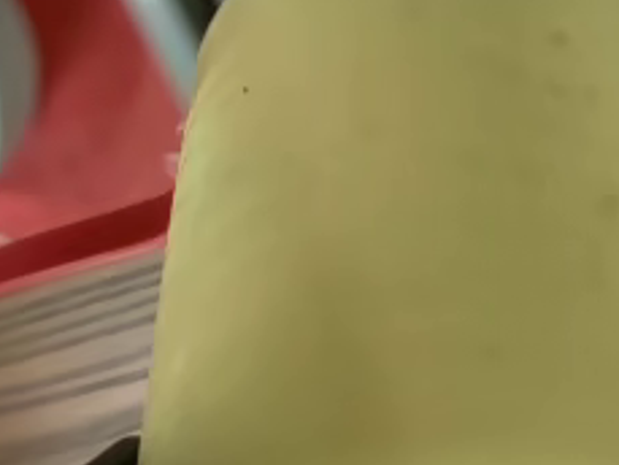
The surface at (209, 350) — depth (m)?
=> 0.083 m
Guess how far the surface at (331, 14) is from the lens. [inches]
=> 3.6 in
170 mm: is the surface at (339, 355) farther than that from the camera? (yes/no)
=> no
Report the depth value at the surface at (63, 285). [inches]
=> 14.3 in
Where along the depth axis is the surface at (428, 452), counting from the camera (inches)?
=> 2.6 in
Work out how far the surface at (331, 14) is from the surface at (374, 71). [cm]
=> 1.1 cm
